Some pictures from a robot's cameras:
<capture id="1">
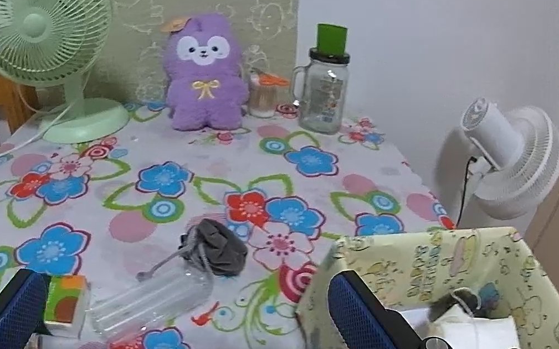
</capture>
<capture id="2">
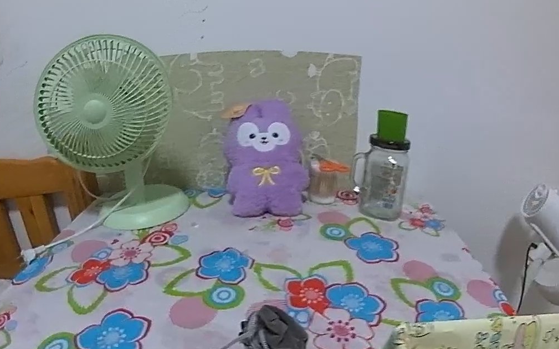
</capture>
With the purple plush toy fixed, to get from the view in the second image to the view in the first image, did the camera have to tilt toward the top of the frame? No
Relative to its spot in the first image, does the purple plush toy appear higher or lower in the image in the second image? Lower
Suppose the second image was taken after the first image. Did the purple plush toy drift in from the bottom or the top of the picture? The top
